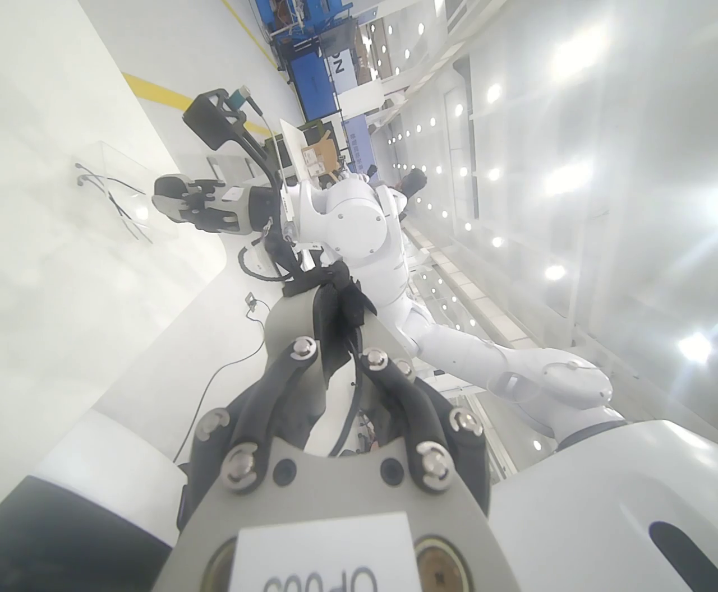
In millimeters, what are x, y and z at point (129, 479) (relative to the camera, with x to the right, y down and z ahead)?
(-457, 392, 530)

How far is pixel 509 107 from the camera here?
398.6 centimetres

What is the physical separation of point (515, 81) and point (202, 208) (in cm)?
541.7

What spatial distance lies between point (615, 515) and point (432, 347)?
0.290m

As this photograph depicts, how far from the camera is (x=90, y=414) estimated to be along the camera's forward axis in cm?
52.4

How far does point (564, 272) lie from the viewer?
3.890 meters

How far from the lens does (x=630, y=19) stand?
2462mm

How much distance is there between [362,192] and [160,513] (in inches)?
31.39

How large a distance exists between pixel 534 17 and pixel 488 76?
0.917 m

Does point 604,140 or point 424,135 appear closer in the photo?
point 604,140

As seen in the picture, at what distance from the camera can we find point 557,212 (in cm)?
371.7

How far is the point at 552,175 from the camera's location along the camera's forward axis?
3.637 m

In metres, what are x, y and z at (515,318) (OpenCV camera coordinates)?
(3.492, 0.492, 5.121)

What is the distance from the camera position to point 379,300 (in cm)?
40.3

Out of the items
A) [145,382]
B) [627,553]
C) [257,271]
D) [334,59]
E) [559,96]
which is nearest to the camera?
[627,553]

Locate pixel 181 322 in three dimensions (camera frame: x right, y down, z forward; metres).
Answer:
(-0.791, 0.135, 1.207)

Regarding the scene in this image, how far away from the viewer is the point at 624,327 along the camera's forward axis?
10.769ft

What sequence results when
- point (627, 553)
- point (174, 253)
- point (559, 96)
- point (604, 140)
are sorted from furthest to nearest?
1. point (559, 96)
2. point (604, 140)
3. point (174, 253)
4. point (627, 553)

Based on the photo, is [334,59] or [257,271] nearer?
[257,271]

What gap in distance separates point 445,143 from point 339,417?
20.625 ft

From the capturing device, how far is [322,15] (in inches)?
172.25

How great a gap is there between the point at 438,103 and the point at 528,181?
3.154m

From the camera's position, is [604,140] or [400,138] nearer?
[604,140]
